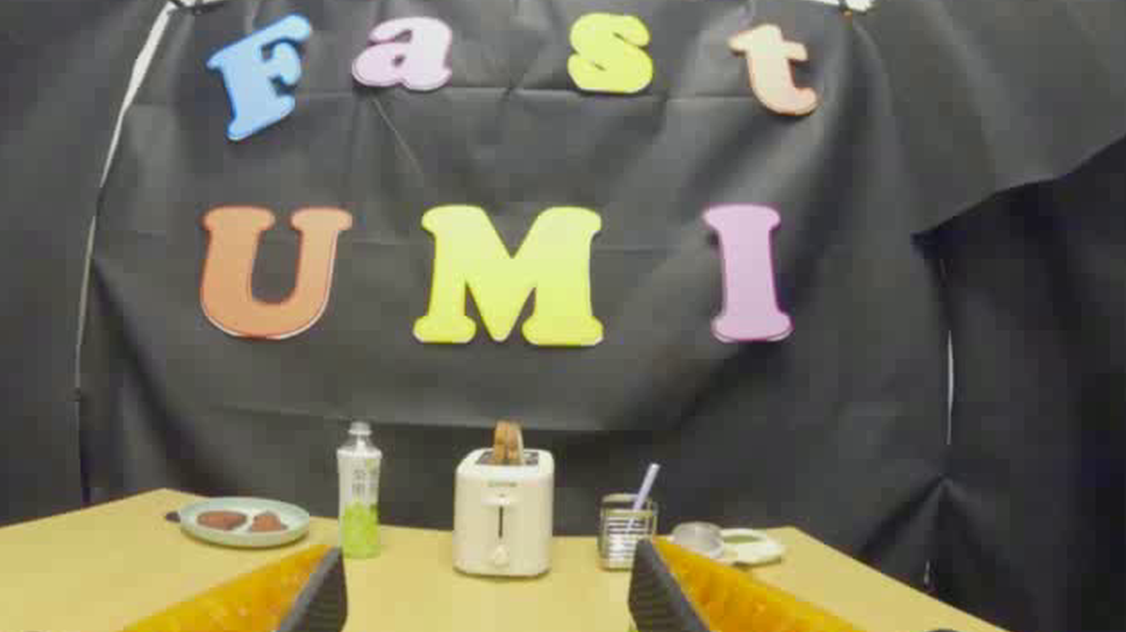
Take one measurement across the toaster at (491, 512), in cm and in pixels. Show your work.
Physical size ≈ 12.2 cm
Opposite edges: (454, 512), (551, 512)
Size in pixels = 551 - 454 = 97 px
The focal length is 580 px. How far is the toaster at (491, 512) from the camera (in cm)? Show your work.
Depth = focal length * physical size / size in pixels = 580 * 12.2 / 97 = 72.9 cm
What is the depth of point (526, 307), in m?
1.036
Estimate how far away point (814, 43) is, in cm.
104.8
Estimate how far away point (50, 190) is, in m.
0.932
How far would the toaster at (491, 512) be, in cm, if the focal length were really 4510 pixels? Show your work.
Depth = focal length * physical size / size in pixels = 4510 * 12.2 / 97 = 567.2 cm
